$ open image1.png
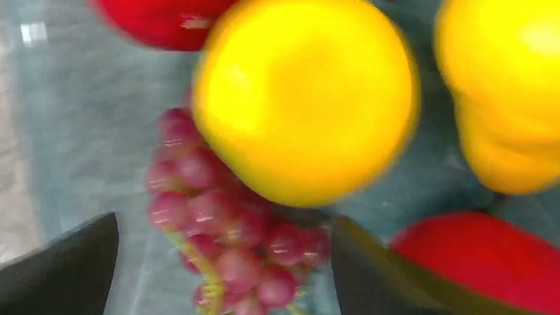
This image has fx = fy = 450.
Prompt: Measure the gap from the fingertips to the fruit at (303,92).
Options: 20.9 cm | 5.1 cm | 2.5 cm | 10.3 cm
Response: 5.1 cm

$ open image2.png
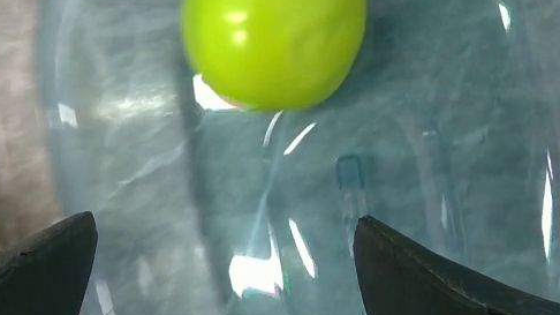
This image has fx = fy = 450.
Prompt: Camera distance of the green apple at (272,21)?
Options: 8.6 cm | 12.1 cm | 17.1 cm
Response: 17.1 cm

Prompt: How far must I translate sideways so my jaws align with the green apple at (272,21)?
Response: Right: 1.8 cm

